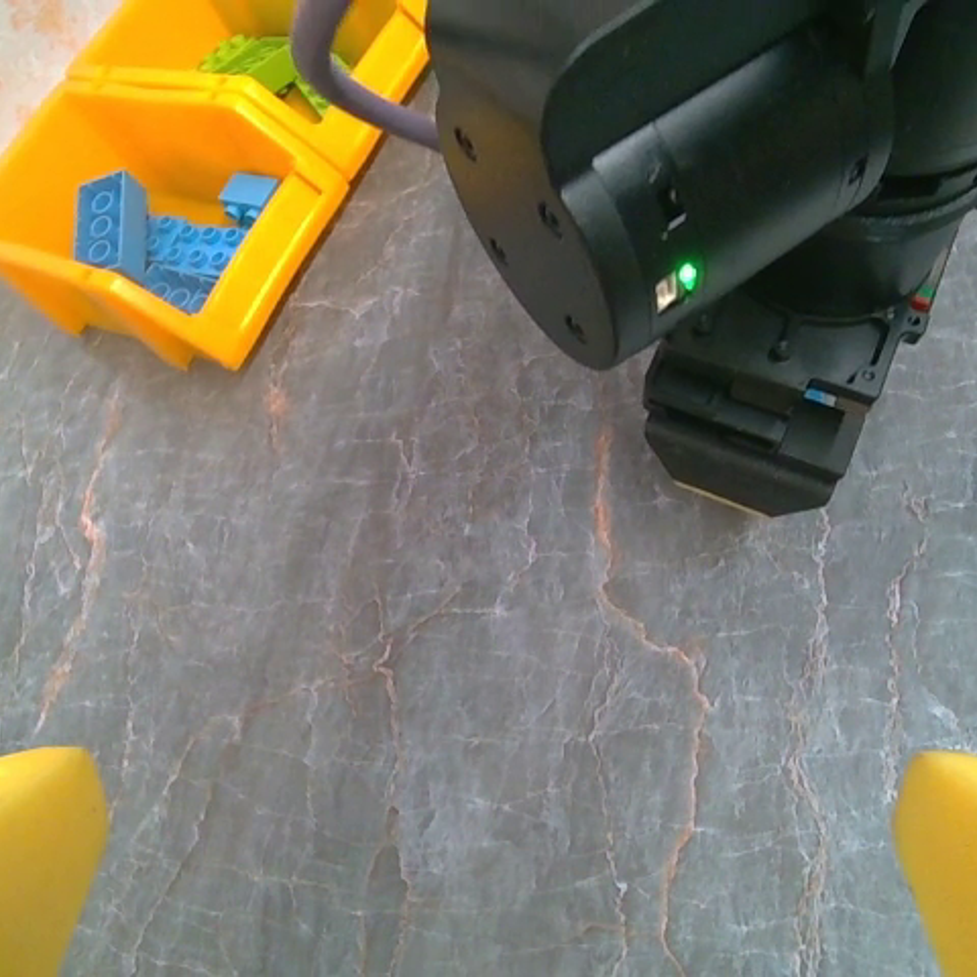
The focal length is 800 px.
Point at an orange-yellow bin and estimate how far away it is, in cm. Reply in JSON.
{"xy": [182, 141], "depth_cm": 43.5}
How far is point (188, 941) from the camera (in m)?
0.299
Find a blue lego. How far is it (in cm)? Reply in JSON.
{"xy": [110, 202], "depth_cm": 43.0}
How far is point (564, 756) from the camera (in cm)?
29.0
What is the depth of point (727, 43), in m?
0.116
